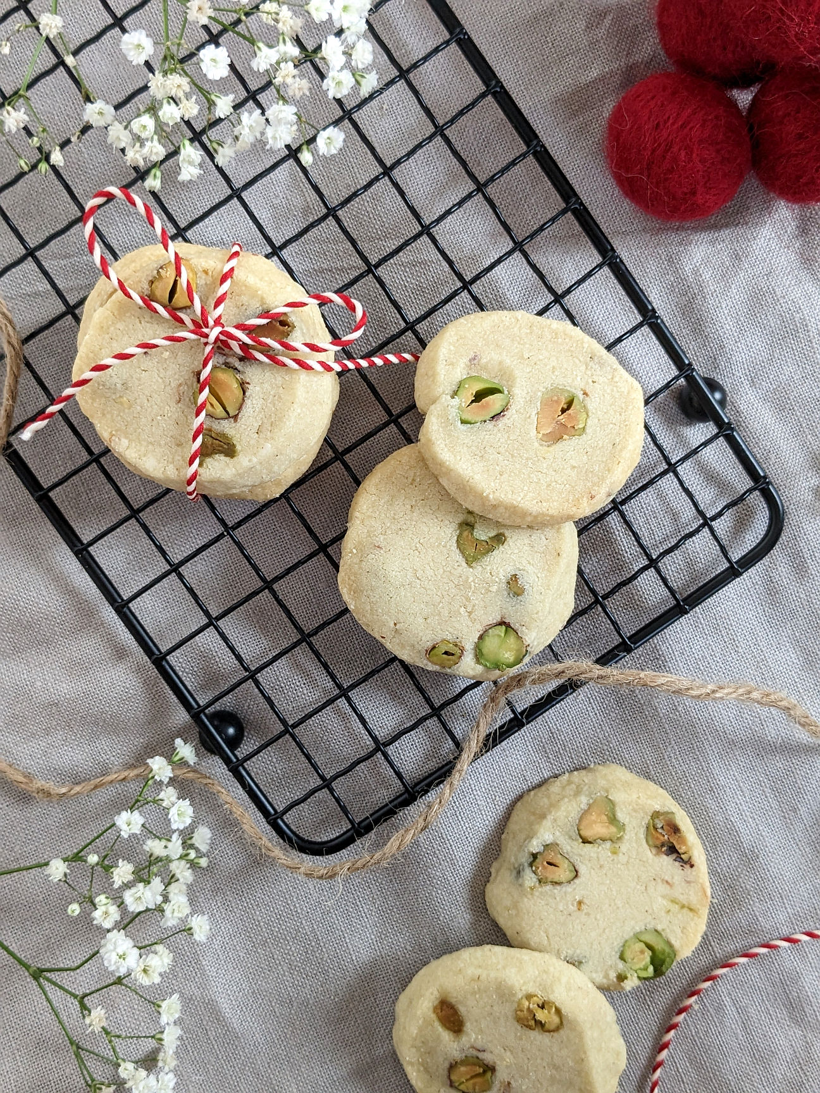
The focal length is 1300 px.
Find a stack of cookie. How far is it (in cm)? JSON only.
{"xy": [490, 492], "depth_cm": 26.3}
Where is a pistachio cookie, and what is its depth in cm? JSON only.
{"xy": [167, 379], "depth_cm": 26.6}
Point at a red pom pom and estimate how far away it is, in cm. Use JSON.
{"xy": [678, 147], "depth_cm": 28.0}
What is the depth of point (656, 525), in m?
0.310
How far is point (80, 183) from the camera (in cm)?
30.0
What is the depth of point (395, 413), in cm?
29.9
